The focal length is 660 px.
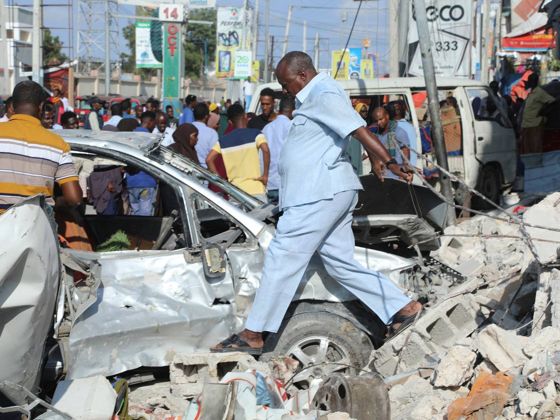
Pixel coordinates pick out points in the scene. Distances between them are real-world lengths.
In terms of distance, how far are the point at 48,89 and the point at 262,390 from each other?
3672 centimetres

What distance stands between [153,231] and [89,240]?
2.58 ft

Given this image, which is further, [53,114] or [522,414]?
[53,114]

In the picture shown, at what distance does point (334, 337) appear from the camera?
3.97 metres

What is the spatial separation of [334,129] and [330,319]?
44.9 inches

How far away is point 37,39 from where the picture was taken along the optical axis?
20.2 meters

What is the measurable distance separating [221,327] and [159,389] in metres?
0.60

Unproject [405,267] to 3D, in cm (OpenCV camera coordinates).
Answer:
(81, 37, 421)

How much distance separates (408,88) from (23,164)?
5.92 meters

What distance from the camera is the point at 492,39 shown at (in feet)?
124

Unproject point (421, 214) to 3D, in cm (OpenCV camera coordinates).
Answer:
(112, 3, 517)

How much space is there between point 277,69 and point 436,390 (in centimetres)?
206

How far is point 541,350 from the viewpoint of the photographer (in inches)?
131

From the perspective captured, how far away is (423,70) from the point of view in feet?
26.3

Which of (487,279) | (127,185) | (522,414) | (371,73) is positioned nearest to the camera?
(522,414)

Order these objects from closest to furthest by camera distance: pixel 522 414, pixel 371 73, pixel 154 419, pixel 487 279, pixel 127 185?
pixel 522 414
pixel 154 419
pixel 487 279
pixel 127 185
pixel 371 73

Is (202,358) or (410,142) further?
(410,142)

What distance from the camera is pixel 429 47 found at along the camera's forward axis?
8073mm

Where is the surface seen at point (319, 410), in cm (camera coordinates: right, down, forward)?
(21, 105, 343)

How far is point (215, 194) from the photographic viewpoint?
160 inches

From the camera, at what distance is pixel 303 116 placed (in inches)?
154

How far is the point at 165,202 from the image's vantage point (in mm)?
6620
